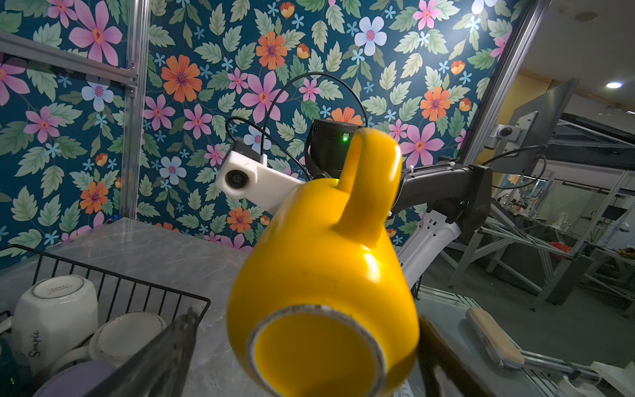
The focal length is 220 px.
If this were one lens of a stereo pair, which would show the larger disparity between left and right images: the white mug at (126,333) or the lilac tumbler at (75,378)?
the lilac tumbler
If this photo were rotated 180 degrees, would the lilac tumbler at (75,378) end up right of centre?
yes
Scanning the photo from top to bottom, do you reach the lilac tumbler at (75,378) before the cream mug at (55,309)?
no
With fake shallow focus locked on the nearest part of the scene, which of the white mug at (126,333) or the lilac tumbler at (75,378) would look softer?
the white mug
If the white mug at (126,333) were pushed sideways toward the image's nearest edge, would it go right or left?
left
